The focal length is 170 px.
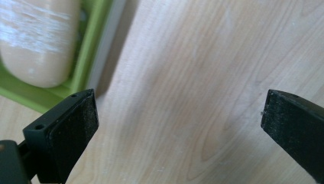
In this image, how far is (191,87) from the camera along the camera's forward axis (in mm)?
149

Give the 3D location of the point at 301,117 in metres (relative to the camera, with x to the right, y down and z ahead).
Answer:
(0.059, 0.011, 0.069)

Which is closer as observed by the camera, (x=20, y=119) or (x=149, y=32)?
(x=149, y=32)

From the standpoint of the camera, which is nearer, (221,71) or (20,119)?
(221,71)

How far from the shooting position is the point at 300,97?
77 mm

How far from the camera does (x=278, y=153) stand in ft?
0.509

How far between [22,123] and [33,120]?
1.4 centimetres

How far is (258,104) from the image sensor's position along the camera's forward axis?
0.146 metres

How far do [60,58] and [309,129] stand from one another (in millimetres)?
151

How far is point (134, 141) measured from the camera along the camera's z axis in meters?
0.169

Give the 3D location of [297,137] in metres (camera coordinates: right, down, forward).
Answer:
(0.059, 0.020, 0.071)

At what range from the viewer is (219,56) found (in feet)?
0.458

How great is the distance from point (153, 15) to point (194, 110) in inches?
3.53

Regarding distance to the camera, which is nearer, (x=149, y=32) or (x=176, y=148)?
(x=149, y=32)

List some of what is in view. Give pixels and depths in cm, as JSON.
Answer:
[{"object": "green soap dish", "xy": [92, 46], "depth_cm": 11.6}]

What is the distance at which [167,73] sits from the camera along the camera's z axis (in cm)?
14.8

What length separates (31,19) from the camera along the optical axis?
0.111 meters

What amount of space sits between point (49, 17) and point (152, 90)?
0.093 meters
